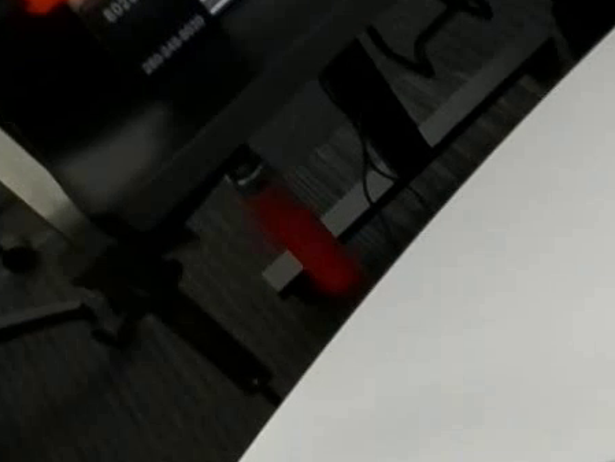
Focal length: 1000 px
Operator: Estimate how far point x=537, y=87 lies from point x=291, y=326 in the physical scene. (in cm) A rough figure will do.
Robot: 54
Operator: What's the depth of point x=291, y=326 in this frame in cm? A rough figure will do.
Robot: 155
Operator: What's the range from the camera to point x=267, y=210 in cm? A rough figure will do.
Robot: 50
